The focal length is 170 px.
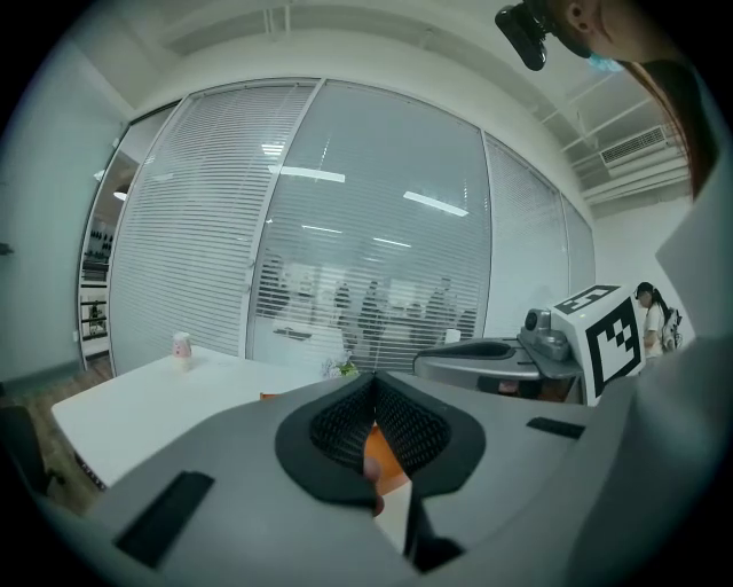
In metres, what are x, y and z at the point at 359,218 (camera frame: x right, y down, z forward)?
(-0.038, -0.301, 0.679)

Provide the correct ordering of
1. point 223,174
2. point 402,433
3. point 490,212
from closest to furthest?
point 402,433 < point 223,174 < point 490,212

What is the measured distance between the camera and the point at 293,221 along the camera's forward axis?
630mm

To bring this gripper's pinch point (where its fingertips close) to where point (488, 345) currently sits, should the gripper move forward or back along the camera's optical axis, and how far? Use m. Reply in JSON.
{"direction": "forward", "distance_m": 0.050}

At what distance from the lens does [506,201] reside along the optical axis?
0.85 m

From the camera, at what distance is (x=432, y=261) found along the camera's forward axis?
29.04 inches

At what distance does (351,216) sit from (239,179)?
0.53m

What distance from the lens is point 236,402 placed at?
330 mm

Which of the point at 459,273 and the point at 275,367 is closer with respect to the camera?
the point at 275,367

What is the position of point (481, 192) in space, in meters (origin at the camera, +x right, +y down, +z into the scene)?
(0.648, -0.569, 0.805)

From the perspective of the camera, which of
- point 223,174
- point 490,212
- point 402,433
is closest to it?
point 402,433

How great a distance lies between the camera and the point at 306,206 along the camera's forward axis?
639 mm

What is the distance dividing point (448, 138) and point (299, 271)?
1.13 metres

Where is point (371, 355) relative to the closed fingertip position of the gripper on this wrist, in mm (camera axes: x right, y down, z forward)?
(6, 214, 579)

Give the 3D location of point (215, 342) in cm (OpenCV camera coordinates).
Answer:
(-62.0, 20.7, 55.3)

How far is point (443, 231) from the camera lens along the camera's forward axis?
750mm

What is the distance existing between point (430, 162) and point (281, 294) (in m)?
0.95

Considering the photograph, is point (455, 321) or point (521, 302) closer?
point (455, 321)

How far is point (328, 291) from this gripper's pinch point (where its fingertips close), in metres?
0.57

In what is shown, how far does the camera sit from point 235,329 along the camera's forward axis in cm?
57.2

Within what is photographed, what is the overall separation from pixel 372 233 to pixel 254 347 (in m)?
0.67

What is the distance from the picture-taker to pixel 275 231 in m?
0.62

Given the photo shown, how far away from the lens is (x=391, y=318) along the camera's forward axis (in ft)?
2.31

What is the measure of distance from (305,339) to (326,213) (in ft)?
1.68

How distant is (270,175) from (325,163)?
24.5 cm

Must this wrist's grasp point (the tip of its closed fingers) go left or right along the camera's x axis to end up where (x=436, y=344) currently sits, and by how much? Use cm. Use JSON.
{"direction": "right", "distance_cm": 30.7}
